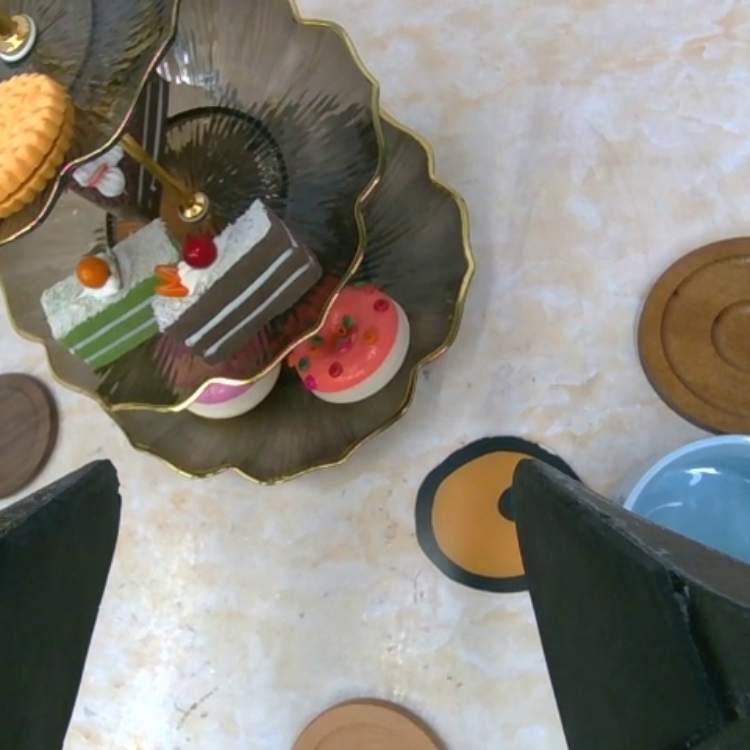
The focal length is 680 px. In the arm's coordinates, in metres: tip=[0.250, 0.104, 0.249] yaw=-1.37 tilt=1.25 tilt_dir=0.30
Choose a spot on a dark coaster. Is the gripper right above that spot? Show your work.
Dark coaster: at (463, 511)
Spot straight below the gripper: (451, 568)
Offset right in the picture: about 0.008 m
Offset up in the picture: about 0.029 m
Picture right, in the arm's axes = (cos(yaw), sin(yaw)) = (cos(-1.37), sin(-1.37)) = (0.199, -0.980)
Picture up, in the arm's axes = (-sin(yaw), cos(yaw)) = (0.980, 0.199)
Move = offset right * picture right + offset up * picture up = 0.008 * (0.199, -0.980) + 0.029 * (0.980, 0.199) = (0.030, -0.002) m
New position = tip + move = (0.250, 0.104) + (0.030, -0.002) = (0.280, 0.102) m
Length of the move = sqrt(0.030^2 + (-0.002)^2) = 0.030 m
Lined up (within 0.02 m)? 0.030 >= 0.02, so no
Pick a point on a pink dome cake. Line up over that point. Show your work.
Pink dome cake: at (349, 358)
Spot straight below the gripper: (451, 568)
Offset right in the picture: about -0.042 m
Offset up in the picture: about 0.105 m
Picture right, in the arm's axes = (cos(yaw), sin(yaw)) = (cos(-1.37), sin(-1.37)) = (0.199, -0.980)
Picture up, in the arm's axes = (-sin(yaw), cos(yaw)) = (0.980, 0.199)
Move = offset right * picture right + offset up * picture up = -0.042 * (0.199, -0.980) + 0.105 * (0.980, 0.199) = (0.095, 0.062) m
New position = tip + move = (0.250, 0.104) + (0.095, 0.062) = (0.345, 0.166) m
Length of the move = sqrt(0.095^2 + 0.062^2) = 0.113 m
Lined up before moving (within 0.02 m)? 0.113 >= 0.02, so no
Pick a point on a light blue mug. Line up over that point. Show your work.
Light blue mug: at (739, 491)
Spot straight below the gripper: (451, 568)
Offset right in the picture: about 0.141 m
Offset up in the picture: about 0.030 m
Picture right, in the arm's axes = (cos(yaw), sin(yaw)) = (cos(-1.37), sin(-1.37)) = (0.199, -0.980)
Picture up, in the arm's axes = (-sin(yaw), cos(yaw)) = (0.980, 0.199)
Move = offset right * picture right + offset up * picture up = 0.141 * (0.199, -0.980) + 0.030 * (0.980, 0.199) = (0.057, -0.132) m
New position = tip + move = (0.250, 0.104) + (0.057, -0.132) = (0.307, -0.028) m
Length of the move = sqrt(0.057^2 + (-0.132)^2) = 0.144 m
Lined up before moving (within 0.02 m)? 0.144 >= 0.02, so no
